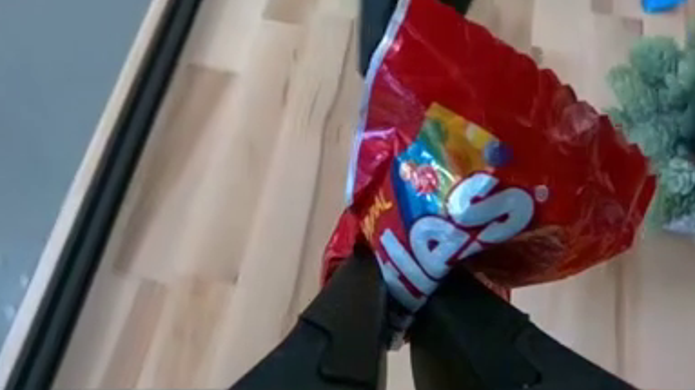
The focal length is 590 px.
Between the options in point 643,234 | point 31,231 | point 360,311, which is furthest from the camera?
point 31,231

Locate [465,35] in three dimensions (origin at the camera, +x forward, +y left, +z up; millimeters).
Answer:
(85, -17, 23)

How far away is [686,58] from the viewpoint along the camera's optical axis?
0.314 m

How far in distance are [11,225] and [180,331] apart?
3.676 ft

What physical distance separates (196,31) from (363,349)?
17.78 inches

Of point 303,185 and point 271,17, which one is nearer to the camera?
point 303,185

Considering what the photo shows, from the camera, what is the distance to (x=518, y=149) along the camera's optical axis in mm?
81

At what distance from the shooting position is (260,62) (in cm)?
46.2

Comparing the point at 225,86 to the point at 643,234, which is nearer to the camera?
the point at 643,234

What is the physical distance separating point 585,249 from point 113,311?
36.5cm

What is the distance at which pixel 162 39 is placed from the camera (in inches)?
17.98

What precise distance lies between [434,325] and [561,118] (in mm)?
35

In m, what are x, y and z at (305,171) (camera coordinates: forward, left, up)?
(0.427, 0.030, 0.017)

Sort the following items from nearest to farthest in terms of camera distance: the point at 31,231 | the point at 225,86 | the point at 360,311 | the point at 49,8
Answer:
1. the point at 360,311
2. the point at 225,86
3. the point at 31,231
4. the point at 49,8

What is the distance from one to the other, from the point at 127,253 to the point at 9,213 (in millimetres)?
1098

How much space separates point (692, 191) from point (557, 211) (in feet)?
0.905

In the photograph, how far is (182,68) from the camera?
462mm

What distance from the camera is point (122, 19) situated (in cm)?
151.8

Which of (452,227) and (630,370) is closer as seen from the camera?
(452,227)

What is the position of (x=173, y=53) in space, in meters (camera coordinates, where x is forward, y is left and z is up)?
(0.459, 0.138, 0.112)

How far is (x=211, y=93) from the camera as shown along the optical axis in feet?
1.485

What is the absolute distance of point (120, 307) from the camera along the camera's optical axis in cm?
39.3

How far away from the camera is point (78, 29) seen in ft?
4.958
